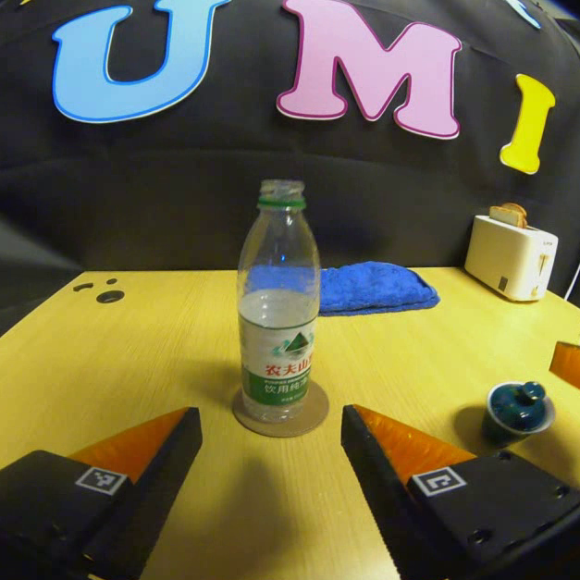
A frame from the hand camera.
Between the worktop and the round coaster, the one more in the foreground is the round coaster.
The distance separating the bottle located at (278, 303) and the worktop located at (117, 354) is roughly 0.265 m.
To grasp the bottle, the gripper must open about 0.054 m.
